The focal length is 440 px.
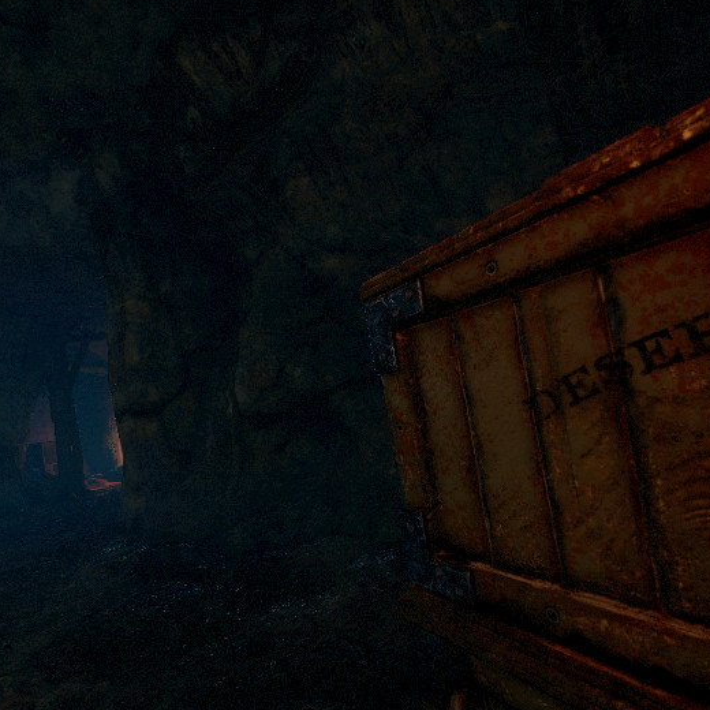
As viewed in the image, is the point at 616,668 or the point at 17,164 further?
the point at 17,164

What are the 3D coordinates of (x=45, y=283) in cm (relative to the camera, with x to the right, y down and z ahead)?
(-599, -137, 814)

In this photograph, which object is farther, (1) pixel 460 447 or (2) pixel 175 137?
(2) pixel 175 137

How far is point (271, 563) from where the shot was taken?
4003 mm

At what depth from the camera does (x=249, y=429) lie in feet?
17.7

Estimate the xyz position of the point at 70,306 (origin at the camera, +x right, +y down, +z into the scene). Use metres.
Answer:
(-6.43, -1.07, 9.49)

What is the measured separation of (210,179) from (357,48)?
2.16 m

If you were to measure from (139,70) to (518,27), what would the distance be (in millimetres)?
3666

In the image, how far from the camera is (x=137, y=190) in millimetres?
5728

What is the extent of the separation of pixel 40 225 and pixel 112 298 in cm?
164

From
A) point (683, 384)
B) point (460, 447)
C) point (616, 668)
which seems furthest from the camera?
point (460, 447)

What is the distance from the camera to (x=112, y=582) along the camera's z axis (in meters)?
3.82

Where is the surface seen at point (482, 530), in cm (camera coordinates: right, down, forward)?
(29, 41, 100)

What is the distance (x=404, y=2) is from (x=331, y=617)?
16.4 ft

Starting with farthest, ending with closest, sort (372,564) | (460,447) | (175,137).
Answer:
(175,137) > (372,564) > (460,447)

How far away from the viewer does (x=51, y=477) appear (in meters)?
10.5

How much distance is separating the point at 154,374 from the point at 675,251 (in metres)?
5.75

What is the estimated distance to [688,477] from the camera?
2.25 ft

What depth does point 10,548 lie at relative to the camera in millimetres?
5763

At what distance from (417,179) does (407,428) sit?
4.67m

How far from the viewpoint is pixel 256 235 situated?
19.4ft

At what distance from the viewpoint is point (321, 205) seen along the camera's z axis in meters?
5.47
